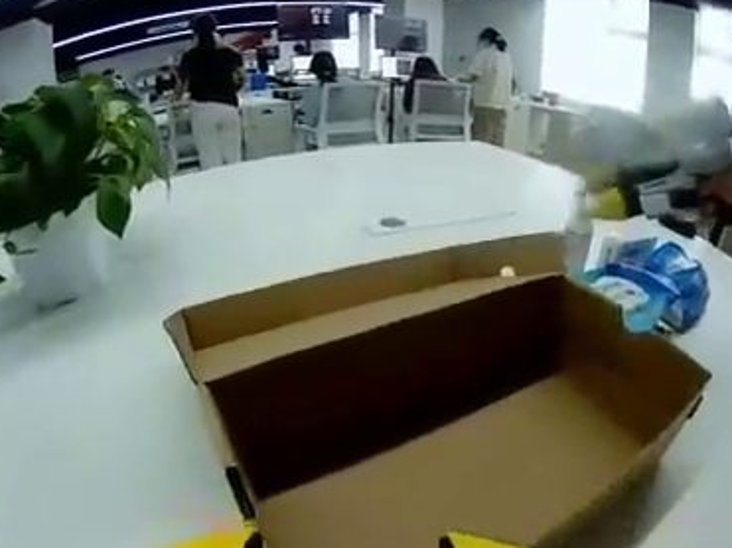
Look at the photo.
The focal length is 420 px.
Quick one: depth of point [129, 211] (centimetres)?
41.2 cm
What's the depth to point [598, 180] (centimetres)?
39.3 cm
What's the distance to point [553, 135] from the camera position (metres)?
4.218 m
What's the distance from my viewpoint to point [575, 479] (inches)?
9.4 in
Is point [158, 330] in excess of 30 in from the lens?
No
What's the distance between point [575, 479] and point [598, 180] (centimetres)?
30.9 cm
